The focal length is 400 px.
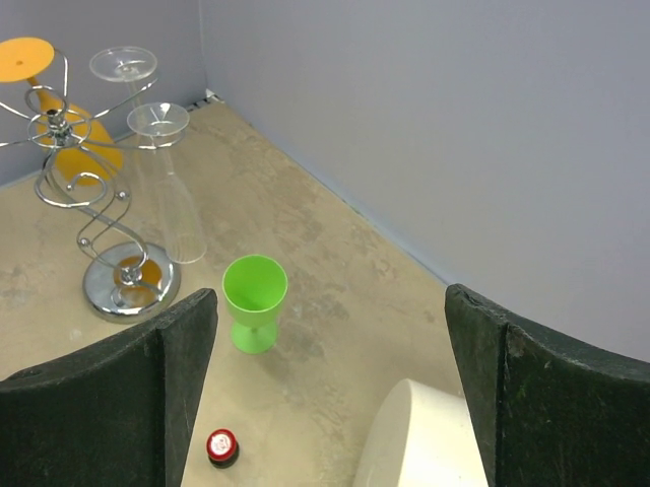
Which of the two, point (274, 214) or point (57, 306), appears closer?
point (57, 306)

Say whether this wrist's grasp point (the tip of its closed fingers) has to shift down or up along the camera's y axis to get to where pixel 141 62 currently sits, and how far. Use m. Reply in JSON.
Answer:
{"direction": "up", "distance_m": 0.226}

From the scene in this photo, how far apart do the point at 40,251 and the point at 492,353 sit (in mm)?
774

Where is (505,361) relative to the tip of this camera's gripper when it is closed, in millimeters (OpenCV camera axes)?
(44, 12, -51)

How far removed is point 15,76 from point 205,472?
519 mm

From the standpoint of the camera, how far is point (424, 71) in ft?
1.916

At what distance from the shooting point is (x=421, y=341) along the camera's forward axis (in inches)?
27.19

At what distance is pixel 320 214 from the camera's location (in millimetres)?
814

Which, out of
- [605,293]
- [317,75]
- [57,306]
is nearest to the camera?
[605,293]

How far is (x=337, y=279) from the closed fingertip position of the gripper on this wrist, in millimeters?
585

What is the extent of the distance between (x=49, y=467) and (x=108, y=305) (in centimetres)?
62.8

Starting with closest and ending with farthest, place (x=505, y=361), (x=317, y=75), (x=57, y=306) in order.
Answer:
(x=505, y=361) < (x=57, y=306) < (x=317, y=75)

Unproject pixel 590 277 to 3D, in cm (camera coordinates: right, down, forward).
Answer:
(37.8, 4.2, 57.7)

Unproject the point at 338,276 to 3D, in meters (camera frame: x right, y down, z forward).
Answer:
(0.012, 0.051, 0.737)

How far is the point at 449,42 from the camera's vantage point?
0.536 meters

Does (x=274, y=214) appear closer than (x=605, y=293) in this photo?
No

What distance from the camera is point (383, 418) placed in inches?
19.39

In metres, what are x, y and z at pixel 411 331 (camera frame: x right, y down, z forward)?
(0.140, 0.145, 0.699)

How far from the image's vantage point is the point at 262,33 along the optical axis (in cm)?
76.3

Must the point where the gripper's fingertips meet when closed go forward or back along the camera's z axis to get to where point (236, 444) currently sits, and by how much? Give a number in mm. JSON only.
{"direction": "forward", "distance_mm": 346}

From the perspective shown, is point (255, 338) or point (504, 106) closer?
point (504, 106)

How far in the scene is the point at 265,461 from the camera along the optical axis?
1.796ft

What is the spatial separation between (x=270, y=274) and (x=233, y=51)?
22.13 inches

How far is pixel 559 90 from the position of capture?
1.570 ft

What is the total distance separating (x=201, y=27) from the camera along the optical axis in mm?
873

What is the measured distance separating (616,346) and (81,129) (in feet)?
2.573

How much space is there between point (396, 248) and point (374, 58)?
35.1 centimetres
